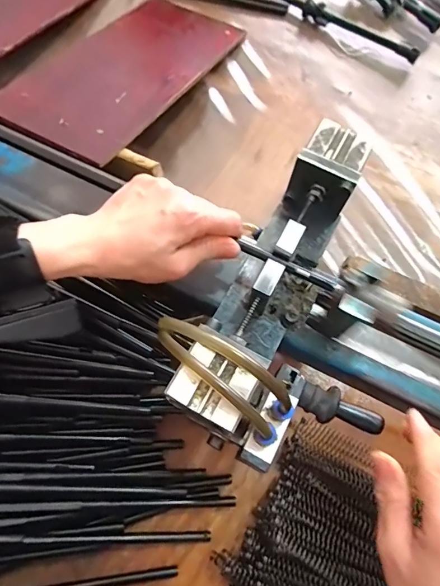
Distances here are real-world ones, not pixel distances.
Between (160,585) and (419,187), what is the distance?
534mm

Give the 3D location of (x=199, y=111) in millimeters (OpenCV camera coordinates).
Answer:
(-30, -256, 556)

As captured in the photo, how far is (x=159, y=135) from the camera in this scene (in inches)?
21.17

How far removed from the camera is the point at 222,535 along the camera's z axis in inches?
14.28

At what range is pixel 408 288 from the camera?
1.467 feet

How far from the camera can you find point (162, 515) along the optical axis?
0.369 m

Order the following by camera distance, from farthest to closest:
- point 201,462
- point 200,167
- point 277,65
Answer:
point 277,65 > point 200,167 > point 201,462

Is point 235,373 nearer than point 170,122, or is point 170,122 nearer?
point 235,373

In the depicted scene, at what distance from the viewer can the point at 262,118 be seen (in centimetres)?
55.4

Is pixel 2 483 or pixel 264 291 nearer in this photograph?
pixel 264 291

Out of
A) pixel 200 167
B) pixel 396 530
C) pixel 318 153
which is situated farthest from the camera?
pixel 200 167

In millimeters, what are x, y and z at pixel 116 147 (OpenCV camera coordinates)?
(-116, -163, 443)

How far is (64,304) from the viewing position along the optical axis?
293mm

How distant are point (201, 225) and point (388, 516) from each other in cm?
24.1

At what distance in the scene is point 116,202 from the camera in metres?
0.309

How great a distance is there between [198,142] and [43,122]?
197 millimetres

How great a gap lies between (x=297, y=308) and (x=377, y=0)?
0.573 metres

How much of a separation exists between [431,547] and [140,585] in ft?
0.826

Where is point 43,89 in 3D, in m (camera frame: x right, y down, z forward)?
(-0.203, -0.235, 0.454)

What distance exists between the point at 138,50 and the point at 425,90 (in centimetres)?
41.5

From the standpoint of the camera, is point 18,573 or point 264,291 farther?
point 18,573

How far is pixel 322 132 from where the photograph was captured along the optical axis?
34.5 centimetres

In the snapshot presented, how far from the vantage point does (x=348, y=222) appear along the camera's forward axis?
493 mm
